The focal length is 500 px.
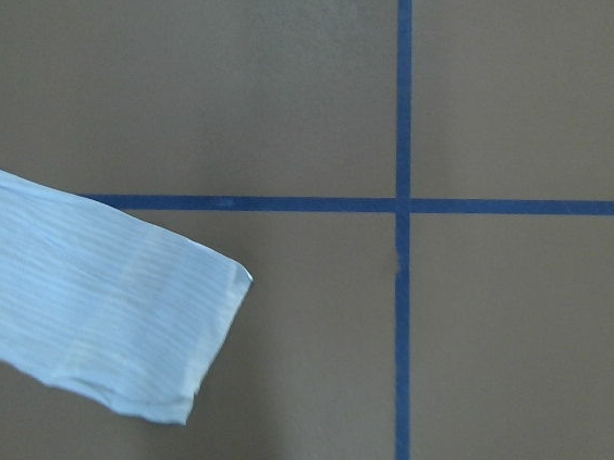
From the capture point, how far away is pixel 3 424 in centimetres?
34.1

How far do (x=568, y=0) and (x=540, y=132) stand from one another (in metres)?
0.096

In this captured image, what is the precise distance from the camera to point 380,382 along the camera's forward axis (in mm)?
341

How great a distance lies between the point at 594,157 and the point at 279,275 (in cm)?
23.5

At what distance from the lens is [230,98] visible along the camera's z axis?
13.73 inches

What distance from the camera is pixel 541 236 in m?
0.344

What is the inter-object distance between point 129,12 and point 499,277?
0.314m

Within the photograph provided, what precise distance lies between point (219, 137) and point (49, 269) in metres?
0.145

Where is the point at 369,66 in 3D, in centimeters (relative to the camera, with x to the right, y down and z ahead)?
(4.3, -11.3, 34.9)

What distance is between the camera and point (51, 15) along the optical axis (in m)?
0.351

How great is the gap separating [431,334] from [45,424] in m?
0.268

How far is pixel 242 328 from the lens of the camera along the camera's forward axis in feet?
1.125

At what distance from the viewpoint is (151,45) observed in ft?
1.150

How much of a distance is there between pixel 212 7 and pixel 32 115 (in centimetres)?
14.4

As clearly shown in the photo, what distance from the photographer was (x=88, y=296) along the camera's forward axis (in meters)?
0.343

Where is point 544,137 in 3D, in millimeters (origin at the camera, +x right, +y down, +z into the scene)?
(166, -65, 347)

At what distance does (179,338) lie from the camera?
341mm

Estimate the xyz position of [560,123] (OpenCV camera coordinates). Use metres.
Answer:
(0.177, -0.074, 0.347)
